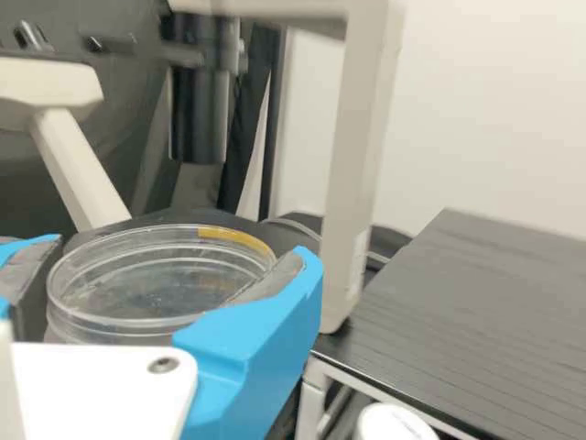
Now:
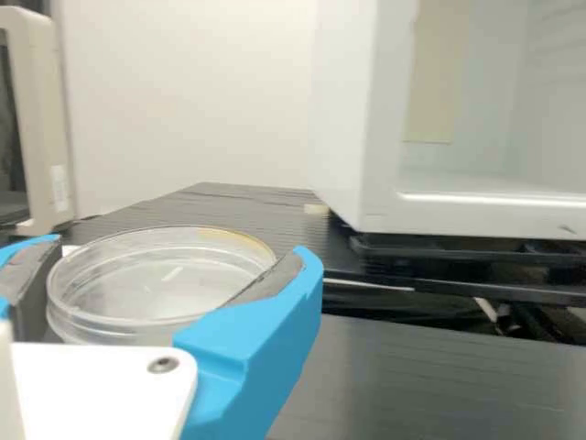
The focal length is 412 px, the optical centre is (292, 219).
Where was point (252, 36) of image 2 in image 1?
[534, 21]
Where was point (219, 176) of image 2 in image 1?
[446, 195]
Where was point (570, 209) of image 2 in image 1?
out of view
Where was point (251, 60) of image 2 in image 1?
[525, 52]
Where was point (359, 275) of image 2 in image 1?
out of view
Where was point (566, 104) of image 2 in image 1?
out of view
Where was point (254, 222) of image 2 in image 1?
out of view
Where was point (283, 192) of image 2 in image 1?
[570, 250]
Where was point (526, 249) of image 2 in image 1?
out of view
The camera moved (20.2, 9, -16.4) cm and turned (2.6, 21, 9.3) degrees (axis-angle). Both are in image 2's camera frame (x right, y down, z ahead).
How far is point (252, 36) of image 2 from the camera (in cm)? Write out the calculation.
Match in image 1: (534, 21)
Lens distortion: small
Without the rotation = (534, 21) rotated by (-2.6, -21, -9.3) degrees = (331, 44)
Disparity in x = 331 - 252 = 79 px
Pixels from centre = 331 - 292 = 39 px
Depth = (focal length · move right - pixels from centre · move ahead) / disparity = (412 · 20.2 - 39 · (-16.4)) / 79 = (8322.4 - (-639.6)) / 79 = 8962 / 79 = 113.4 cm
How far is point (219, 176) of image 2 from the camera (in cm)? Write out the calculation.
Match in image 1: (446, 195)
Lens distortion: small
Without the rotation = (446, 195) rotated by (-2.6, -21, -9.3) degrees = (285, 204)
Disparity in x = 285 - 219 = 66 px
Pixels from centre = 285 - 292 = -7 px
Depth = (focal length · move right - pixels from centre · move ahead) / disparity = (412 · 20.2 - (-7) · (-16.4)) / 66 = (8322.4 - 114.8) / 66 = 8207.6 / 66 = 124.4 cm
